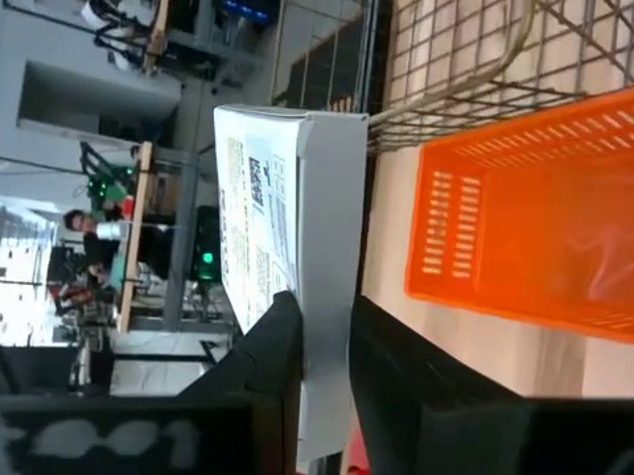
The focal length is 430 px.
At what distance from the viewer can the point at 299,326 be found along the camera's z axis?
0.089 metres

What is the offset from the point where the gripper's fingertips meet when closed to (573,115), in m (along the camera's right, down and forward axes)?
(0.127, -0.082, 0.115)

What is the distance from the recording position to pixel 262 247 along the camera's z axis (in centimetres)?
11.4

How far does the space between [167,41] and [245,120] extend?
347.9 centimetres

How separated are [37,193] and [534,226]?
400.1 cm

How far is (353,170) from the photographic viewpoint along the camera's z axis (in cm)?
8.5

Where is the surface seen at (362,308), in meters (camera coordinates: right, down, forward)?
(0.010, 0.016, 0.098)

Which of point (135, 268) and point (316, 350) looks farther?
point (135, 268)

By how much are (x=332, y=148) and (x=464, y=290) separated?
0.849ft

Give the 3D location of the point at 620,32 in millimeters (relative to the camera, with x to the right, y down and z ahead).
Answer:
(180, -122, 266)

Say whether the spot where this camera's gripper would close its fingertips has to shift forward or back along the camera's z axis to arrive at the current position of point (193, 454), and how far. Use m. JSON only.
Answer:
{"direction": "back", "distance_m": 0.074}

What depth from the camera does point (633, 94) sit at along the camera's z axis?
20.1 centimetres

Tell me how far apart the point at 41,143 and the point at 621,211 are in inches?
163.81

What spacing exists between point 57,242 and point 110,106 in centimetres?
131.3

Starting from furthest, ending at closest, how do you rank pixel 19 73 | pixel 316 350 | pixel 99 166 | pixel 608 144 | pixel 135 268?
pixel 19 73 > pixel 99 166 > pixel 135 268 > pixel 608 144 > pixel 316 350

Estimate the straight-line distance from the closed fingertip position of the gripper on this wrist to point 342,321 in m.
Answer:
0.016

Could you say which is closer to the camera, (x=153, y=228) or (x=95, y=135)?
(x=153, y=228)

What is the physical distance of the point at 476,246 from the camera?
1.074 ft

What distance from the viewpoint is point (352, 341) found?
0.096m

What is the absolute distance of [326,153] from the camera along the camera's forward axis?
0.083 meters

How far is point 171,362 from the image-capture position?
318.9 cm

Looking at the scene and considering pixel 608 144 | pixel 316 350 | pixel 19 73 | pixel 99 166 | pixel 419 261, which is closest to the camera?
pixel 316 350

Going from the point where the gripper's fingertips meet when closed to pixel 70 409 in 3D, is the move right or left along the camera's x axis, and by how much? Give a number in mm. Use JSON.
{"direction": "left", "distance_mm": 24}

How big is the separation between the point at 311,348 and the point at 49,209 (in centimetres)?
403.4

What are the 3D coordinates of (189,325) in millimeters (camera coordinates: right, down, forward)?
(-889, 612, 2924)

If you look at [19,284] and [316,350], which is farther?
[19,284]

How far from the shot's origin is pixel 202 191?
10.393 ft
